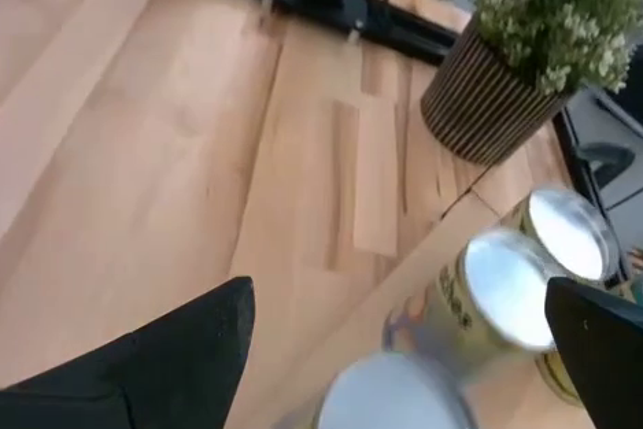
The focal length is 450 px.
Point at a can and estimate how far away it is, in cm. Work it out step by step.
Position in the image: (473, 321)
Edge pixels: (440, 271), (514, 354)
Size in the image = √((514 - 440)² + (354 - 271)²) = 111 px
True size ≈ 5.5 cm
Distance from the camera = focal length · true size / size in the image = 450 · 5.5 / 111 = 22.3 cm
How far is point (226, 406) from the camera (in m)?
0.089
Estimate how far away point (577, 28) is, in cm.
35.7
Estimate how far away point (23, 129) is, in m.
0.315
